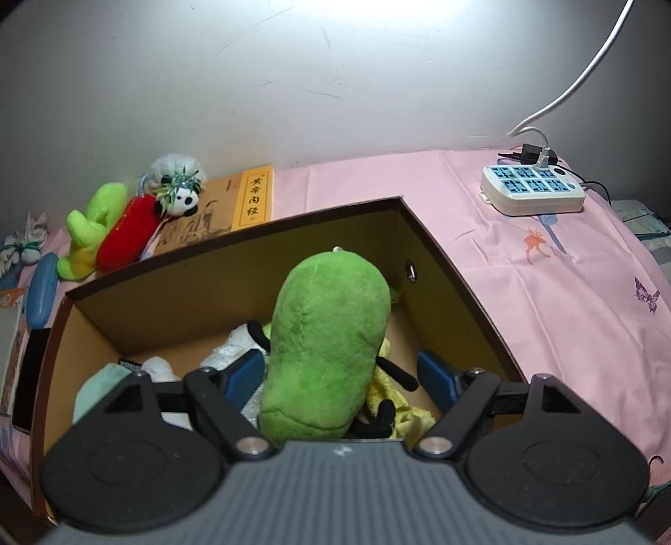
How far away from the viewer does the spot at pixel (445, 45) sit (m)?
0.377 m
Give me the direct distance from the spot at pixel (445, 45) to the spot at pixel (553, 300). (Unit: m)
0.412 m
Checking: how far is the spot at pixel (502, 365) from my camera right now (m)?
0.147 m
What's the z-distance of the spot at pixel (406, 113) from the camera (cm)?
46.3 cm
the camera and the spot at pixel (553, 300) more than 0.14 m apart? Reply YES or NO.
YES
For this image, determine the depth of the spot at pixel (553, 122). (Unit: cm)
48.1 cm
